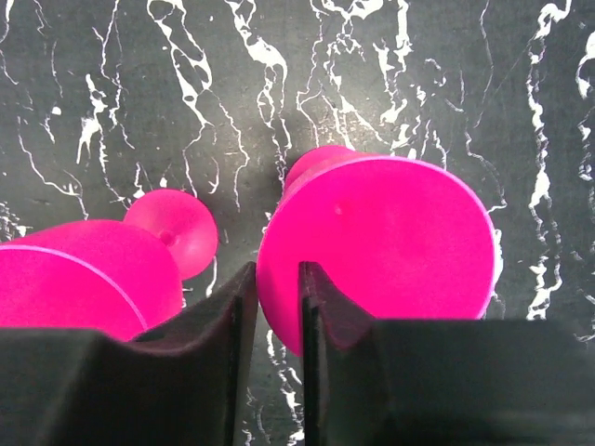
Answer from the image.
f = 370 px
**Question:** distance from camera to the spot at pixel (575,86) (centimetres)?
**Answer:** 28

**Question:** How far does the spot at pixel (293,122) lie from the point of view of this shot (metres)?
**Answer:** 0.27

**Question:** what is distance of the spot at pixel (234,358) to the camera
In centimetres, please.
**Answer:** 8

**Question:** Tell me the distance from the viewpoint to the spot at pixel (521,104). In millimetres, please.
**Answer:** 276

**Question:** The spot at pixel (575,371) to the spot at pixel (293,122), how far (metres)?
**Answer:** 0.26

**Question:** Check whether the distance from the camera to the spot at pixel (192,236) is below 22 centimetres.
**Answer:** no

